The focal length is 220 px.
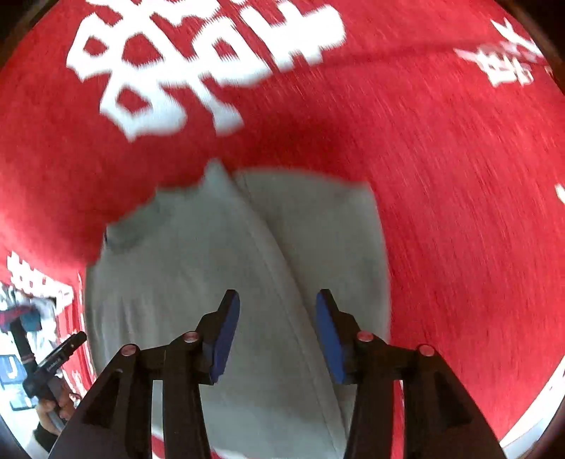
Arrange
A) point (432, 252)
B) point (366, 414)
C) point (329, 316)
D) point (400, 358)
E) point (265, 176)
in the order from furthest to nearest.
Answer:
point (265, 176) > point (432, 252) > point (329, 316) > point (400, 358) > point (366, 414)

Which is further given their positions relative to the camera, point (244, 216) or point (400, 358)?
point (244, 216)

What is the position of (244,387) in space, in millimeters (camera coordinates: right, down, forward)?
(-25, 113, 136)

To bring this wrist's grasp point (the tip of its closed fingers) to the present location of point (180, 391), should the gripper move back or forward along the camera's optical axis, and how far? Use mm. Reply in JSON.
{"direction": "back", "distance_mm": 78}

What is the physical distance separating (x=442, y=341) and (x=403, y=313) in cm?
4.8

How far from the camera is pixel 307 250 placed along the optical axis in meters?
0.160

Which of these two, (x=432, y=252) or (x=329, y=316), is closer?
(x=329, y=316)

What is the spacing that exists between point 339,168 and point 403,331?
0.139 meters

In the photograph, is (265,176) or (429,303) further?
(265,176)

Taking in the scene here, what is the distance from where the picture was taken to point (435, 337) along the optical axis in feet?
0.408

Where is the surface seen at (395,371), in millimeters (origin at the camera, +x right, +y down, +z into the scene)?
(46, 52, 64)

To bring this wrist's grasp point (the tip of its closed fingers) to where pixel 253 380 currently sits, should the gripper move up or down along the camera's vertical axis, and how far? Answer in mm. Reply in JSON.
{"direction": "down", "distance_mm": 69}

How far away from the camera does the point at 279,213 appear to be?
17.5cm

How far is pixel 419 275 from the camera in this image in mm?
136

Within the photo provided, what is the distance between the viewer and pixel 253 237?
172 millimetres

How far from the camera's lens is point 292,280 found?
157 mm

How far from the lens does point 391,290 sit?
0.143 meters

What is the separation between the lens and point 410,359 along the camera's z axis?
66 mm

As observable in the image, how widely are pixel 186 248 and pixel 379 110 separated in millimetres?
220

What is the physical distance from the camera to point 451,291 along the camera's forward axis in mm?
124

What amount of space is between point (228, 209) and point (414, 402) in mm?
186

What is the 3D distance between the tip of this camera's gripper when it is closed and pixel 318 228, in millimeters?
62

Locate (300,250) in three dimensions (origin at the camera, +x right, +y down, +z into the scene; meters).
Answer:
(0.017, 0.009, 0.161)

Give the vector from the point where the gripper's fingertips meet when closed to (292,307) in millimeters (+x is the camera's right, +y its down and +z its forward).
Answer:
(9, 13, 21)

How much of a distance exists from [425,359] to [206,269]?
0.558ft

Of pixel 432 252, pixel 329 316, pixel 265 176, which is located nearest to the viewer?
pixel 329 316

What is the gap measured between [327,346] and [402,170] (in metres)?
0.142
